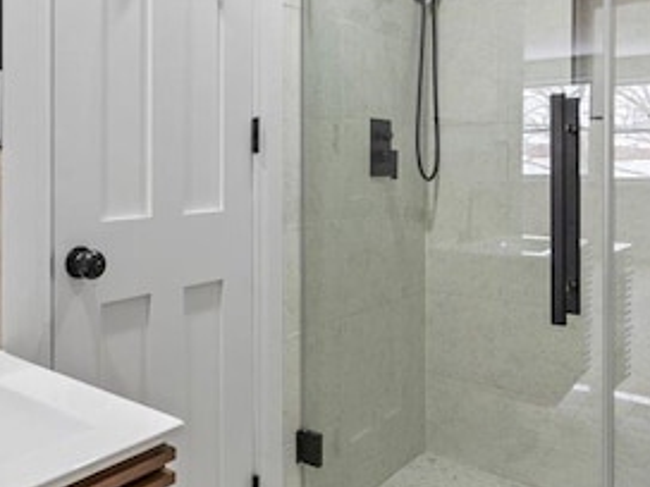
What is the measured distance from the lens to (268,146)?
1979mm

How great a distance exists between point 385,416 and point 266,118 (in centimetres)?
104

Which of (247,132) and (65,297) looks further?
(247,132)

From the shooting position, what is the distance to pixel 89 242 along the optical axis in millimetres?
1485

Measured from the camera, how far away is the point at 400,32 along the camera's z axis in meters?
2.13

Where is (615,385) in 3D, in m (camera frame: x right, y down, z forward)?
(0.67, 0.33, 1.83)

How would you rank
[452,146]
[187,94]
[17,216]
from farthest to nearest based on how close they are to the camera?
[452,146] > [187,94] > [17,216]

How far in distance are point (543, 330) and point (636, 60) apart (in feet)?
2.45

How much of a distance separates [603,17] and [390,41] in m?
0.62

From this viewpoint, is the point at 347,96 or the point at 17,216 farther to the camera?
the point at 347,96

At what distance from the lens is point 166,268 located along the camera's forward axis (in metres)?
1.69

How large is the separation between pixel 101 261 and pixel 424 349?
1.18m

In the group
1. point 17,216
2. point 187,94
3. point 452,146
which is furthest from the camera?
point 452,146

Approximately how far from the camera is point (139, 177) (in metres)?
1.61

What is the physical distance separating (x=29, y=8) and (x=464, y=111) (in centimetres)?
128

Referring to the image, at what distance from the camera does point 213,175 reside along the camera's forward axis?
71.5 inches

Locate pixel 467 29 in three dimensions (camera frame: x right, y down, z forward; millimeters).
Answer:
(405, -637, 2063)

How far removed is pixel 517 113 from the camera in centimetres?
197

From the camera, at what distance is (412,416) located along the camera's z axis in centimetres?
235

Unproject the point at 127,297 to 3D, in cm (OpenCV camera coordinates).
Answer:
(-47, 13, 159)

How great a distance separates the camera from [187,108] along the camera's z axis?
171cm

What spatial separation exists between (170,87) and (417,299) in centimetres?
105

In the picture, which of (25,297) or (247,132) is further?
(247,132)
